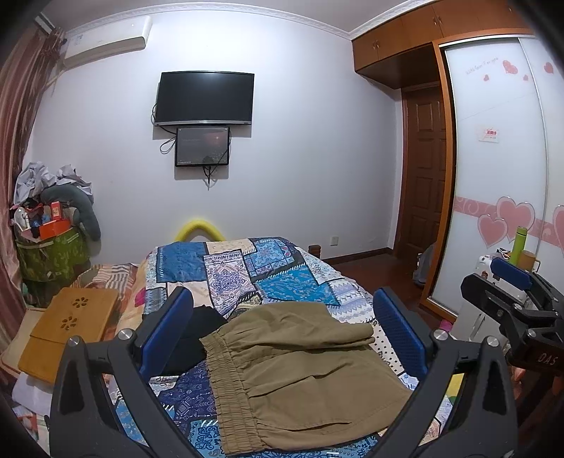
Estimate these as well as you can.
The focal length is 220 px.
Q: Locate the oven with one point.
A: not in view
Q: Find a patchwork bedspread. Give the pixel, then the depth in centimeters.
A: (275, 271), 86 cm
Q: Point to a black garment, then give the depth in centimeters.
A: (195, 337), 51 cm
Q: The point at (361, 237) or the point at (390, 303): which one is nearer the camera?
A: point at (390, 303)
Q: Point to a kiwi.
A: not in the image
